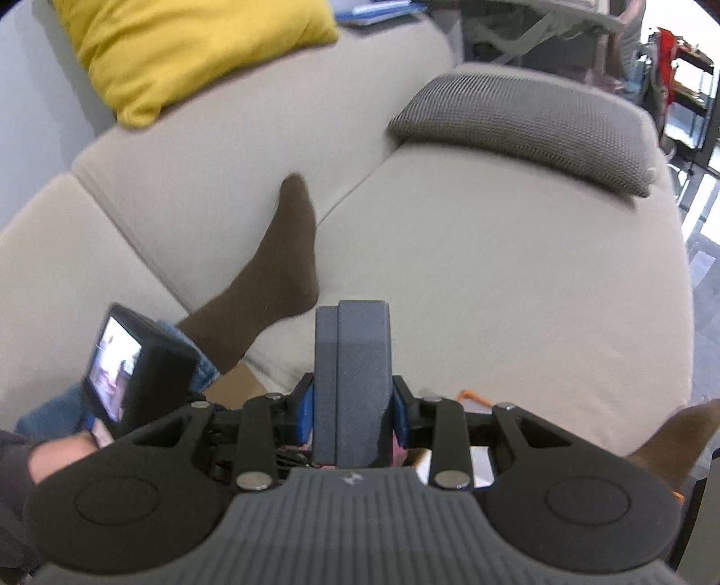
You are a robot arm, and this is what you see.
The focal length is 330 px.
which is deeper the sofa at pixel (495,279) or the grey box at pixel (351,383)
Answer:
the sofa
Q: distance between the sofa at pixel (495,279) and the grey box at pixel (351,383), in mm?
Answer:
316 mm
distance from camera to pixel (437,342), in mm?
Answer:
347 mm
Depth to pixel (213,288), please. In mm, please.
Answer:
381 mm
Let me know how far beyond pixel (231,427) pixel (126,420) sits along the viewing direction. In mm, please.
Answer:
30 mm
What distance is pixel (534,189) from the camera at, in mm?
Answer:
452 mm
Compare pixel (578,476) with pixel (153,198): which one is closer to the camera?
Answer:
pixel (578,476)
